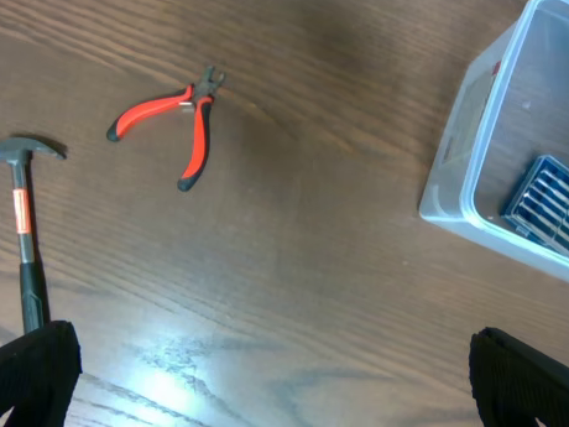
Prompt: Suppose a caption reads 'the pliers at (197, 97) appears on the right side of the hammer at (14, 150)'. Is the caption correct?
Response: Yes.

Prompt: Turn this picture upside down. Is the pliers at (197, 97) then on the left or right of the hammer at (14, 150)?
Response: Left.

